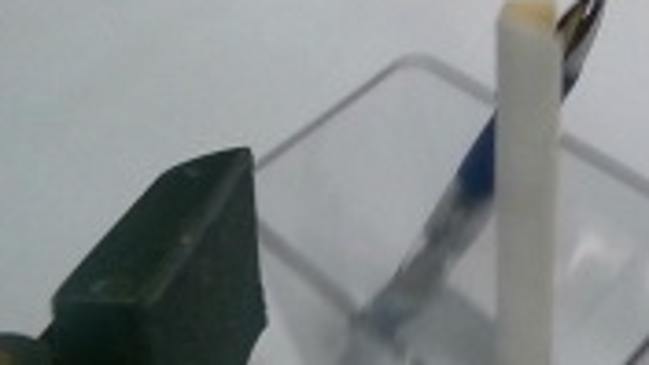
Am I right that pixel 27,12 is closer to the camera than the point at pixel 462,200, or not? nope
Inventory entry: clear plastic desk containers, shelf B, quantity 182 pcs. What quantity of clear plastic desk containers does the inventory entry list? The entry lists 182 pcs.
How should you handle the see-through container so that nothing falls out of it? Keep it upright and grip gently.
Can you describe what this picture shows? A clear container on a pale surface holds a pen with a blue section and stands beside an upright off-white strip, with a dark, blocky gripper part at the lower left.
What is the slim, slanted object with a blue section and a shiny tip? A pen.
